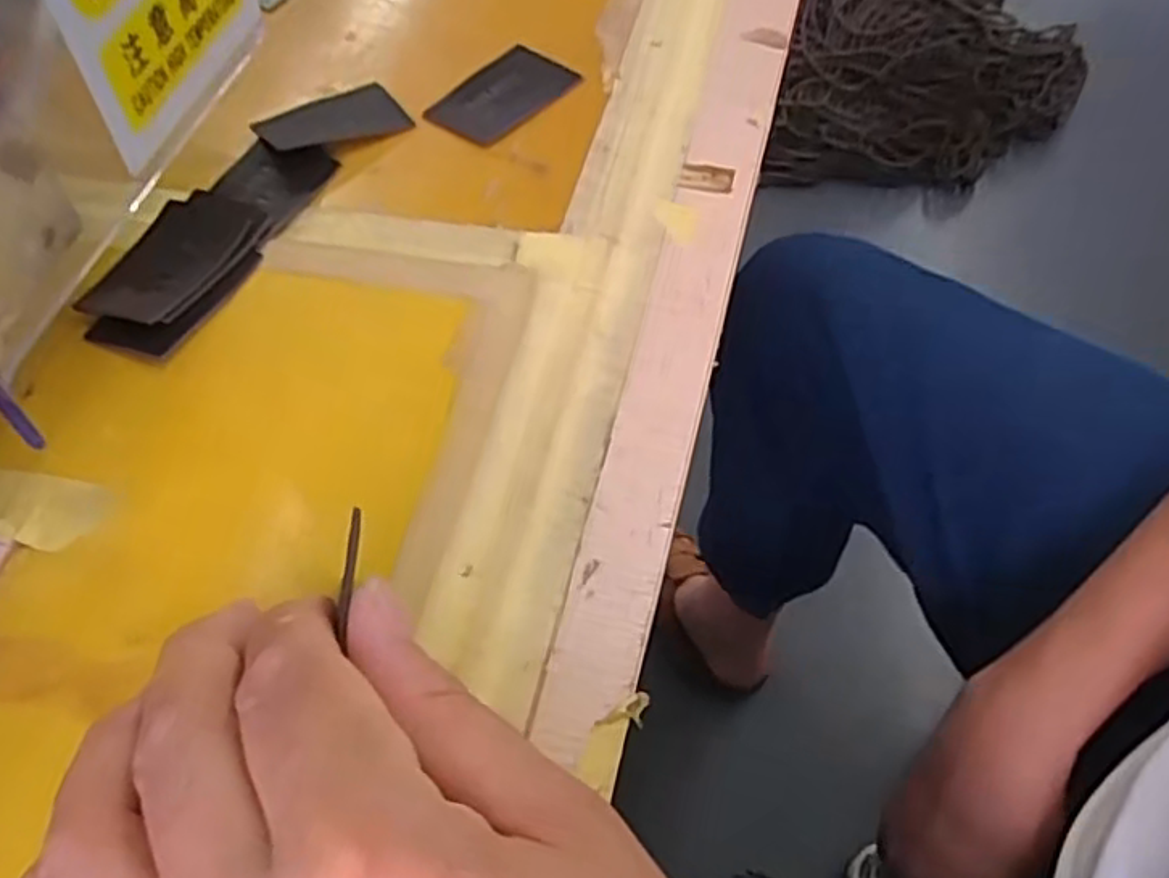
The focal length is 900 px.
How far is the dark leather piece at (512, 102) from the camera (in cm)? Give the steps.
Endpoints: (423, 117), (582, 81)
Actual size ≈ 6.3 cm
Size in pixels = sqrt((582 - 423)^2 + (117 - 81)^2) = 163 px
Depth = focal length * actual size / size in pixels = 900 * 6.3 / 163 = 34.8 cm
